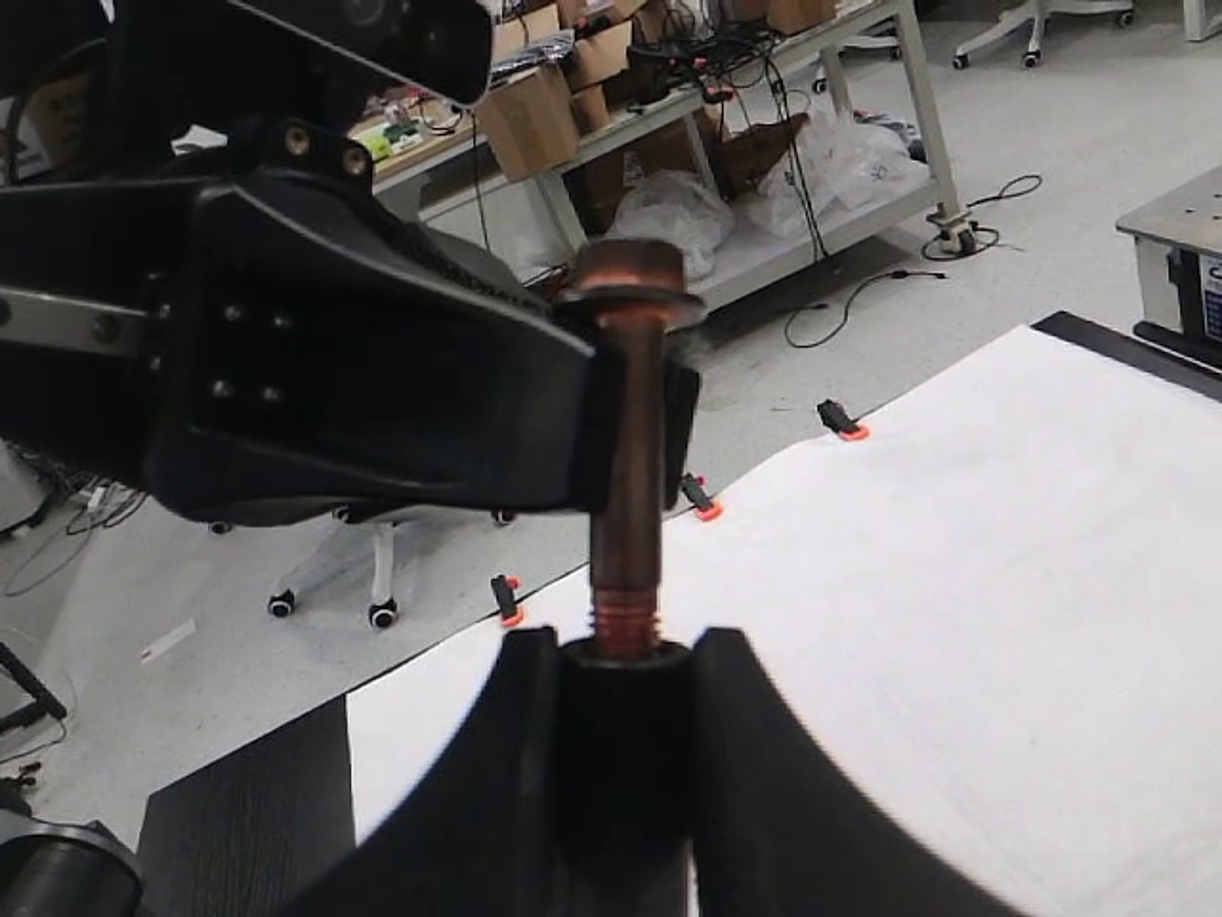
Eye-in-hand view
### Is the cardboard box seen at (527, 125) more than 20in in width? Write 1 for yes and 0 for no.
0

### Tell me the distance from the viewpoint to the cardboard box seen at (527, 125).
The depth is 86.2in.

